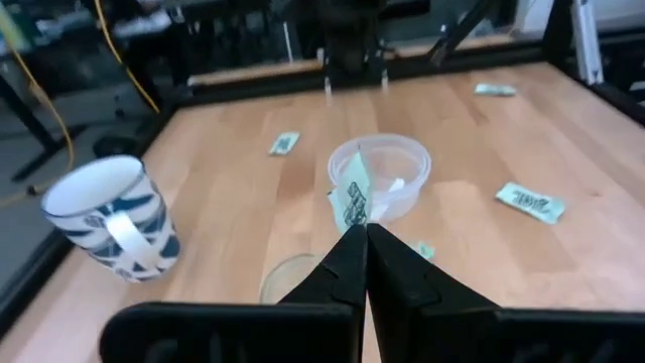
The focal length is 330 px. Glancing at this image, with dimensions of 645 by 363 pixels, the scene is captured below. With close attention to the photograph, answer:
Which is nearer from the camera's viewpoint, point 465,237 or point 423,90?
point 465,237

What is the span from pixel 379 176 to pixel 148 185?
24.6cm

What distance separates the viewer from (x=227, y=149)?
0.502 m

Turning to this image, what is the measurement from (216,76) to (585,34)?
69.8cm

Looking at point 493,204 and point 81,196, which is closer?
point 81,196

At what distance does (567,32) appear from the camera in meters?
0.538

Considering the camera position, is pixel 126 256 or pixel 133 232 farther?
pixel 126 256

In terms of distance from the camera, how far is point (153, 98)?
6.678 ft

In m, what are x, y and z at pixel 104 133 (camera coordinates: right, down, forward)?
(-1.721, -0.399, 2.514)

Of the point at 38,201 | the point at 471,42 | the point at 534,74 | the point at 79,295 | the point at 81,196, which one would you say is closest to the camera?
the point at 81,196

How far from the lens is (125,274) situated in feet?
1.016

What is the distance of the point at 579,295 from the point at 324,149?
0.322 metres

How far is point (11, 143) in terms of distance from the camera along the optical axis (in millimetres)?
2643

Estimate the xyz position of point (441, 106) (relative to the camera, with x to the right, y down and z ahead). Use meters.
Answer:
(0.184, -0.125, 0.516)

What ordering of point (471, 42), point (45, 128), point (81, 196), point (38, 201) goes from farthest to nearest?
point (45, 128) → point (38, 201) → point (471, 42) → point (81, 196)

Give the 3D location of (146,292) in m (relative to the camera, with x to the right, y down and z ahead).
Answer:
(-0.174, 0.105, 0.314)

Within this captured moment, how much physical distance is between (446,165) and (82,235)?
0.380 metres

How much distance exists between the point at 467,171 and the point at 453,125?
0.352ft

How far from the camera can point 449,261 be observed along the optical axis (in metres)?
0.296

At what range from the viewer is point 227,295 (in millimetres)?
299

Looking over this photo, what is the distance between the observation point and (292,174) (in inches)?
16.90

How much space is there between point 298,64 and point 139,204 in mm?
551

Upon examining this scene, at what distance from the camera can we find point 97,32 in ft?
5.645
